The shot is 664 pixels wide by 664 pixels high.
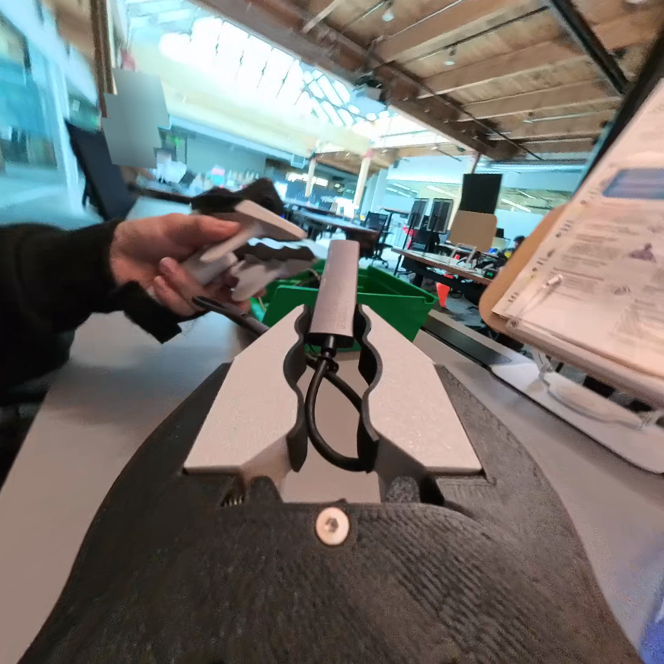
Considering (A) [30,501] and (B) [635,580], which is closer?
(A) [30,501]

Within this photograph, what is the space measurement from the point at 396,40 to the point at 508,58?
1663mm

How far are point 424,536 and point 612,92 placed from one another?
6.58 meters

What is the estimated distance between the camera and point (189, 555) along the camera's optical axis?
1.80 inches

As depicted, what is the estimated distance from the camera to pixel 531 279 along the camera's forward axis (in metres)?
0.42

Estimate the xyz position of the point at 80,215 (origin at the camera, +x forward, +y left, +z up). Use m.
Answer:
(4.109, 3.716, 1.721)

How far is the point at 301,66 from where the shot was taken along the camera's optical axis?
4.74 m

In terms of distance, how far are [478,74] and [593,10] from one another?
1593 millimetres

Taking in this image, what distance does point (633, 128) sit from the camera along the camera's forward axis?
42.1cm

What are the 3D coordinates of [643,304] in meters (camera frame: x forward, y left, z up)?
(0.332, -0.371, 0.033)

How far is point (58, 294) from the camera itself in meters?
0.23

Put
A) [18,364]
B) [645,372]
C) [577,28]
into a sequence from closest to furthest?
[18,364]
[645,372]
[577,28]

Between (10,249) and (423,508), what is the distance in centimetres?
32.0

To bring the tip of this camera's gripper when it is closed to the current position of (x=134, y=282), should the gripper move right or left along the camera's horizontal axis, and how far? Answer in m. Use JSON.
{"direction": "left", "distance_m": 0.155}

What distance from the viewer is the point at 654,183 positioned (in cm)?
37.1

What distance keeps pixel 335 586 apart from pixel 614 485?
408 mm

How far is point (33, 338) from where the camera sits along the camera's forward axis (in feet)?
0.75

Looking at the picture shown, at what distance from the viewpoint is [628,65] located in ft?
11.91

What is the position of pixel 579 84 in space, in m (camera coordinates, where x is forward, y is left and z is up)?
(4.326, -3.838, 3.838)

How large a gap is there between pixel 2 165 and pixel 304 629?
650.6cm

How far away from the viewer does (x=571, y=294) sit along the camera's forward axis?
1.251 ft

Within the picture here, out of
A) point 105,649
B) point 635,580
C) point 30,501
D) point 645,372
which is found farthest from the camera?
point 645,372

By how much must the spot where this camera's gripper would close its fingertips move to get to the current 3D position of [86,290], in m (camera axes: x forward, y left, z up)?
(0.078, 0.202, 0.020)

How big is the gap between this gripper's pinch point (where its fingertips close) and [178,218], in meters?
0.16

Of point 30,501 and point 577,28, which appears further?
point 577,28

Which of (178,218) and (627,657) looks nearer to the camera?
(627,657)

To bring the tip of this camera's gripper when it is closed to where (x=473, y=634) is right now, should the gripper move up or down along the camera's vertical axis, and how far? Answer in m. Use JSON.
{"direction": "down", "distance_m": 0.056}
